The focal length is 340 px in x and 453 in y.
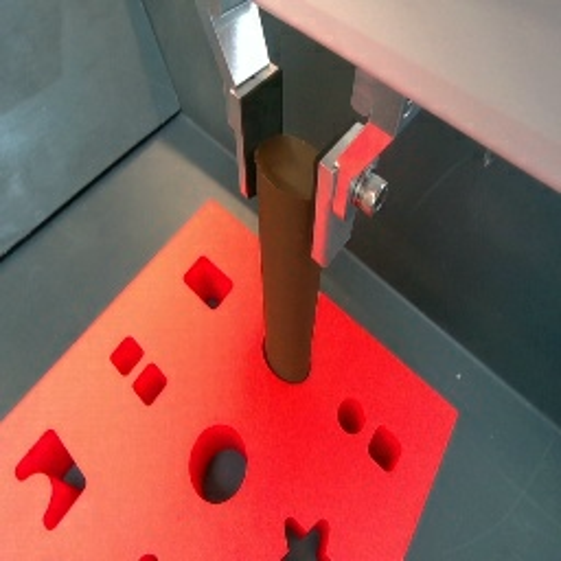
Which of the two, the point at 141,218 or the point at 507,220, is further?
the point at 141,218

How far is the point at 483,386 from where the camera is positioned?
286 mm

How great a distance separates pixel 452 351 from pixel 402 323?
0.150ft

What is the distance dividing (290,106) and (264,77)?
217 mm

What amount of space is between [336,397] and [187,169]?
0.830 ft

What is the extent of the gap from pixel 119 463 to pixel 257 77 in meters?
0.18

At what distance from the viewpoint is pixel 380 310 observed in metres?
0.31

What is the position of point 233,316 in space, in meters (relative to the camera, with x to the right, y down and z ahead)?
(-0.030, 0.020, 0.252)

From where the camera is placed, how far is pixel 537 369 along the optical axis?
26.5 centimetres

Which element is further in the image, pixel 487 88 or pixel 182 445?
pixel 182 445

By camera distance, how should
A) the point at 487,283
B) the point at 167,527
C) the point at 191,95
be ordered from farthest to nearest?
the point at 191,95 > the point at 487,283 > the point at 167,527

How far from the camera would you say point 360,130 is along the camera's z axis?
0.11 meters

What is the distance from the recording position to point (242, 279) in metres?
0.27

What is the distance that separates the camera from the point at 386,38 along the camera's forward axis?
0.07m

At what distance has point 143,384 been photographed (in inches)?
9.34

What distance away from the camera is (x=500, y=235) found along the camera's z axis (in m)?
0.25

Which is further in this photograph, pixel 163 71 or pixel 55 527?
pixel 163 71

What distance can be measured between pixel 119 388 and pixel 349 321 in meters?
0.16

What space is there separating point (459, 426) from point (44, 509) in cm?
29.1

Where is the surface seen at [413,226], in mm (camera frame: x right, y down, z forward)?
(118, -34, 289)

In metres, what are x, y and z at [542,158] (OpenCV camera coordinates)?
(0.047, -0.016, 0.059)

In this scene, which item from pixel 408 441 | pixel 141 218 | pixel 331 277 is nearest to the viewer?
pixel 408 441

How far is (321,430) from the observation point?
219mm
